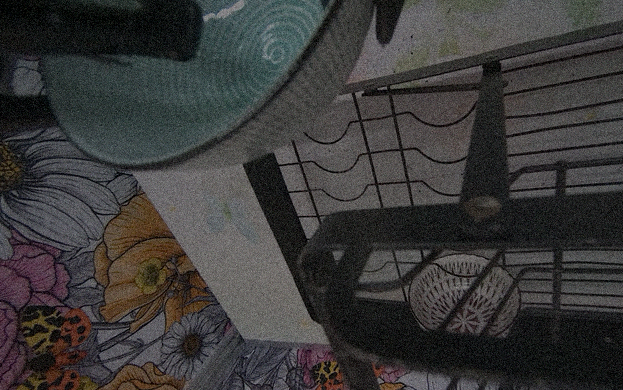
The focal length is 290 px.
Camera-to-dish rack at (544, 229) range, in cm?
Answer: 5.7 cm
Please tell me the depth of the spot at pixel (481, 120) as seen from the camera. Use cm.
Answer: 11.2 cm
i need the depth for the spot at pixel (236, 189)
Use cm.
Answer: 47.8 cm
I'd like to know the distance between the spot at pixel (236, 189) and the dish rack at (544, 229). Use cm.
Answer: 45.1 cm
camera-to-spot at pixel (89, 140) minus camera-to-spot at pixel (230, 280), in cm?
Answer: -51.3 cm
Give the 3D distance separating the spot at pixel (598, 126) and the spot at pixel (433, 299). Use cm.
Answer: 23.3 cm
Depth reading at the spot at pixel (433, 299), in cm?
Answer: 33.5 cm
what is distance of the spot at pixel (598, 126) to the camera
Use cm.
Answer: 21.9 cm
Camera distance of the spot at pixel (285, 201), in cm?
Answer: 39.4 cm
